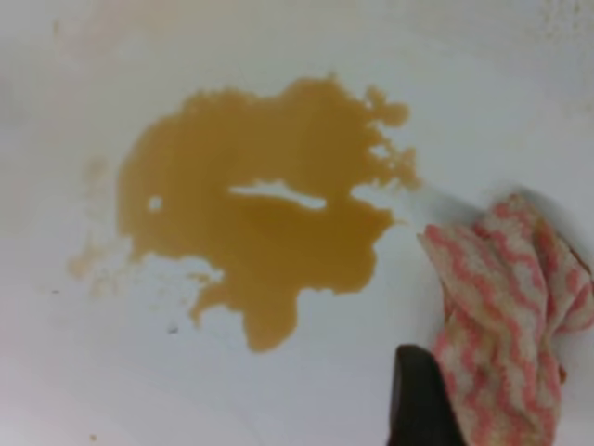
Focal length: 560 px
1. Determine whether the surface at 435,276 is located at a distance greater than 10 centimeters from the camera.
yes
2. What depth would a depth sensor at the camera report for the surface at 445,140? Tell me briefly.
Roughly 31.3 centimeters from the viewpoint.
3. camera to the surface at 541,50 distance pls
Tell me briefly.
Around 31.6 centimeters.
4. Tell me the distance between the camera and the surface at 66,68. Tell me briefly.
35.1 centimeters.
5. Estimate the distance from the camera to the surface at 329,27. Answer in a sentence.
It's roughly 33.4 centimeters from the lens.
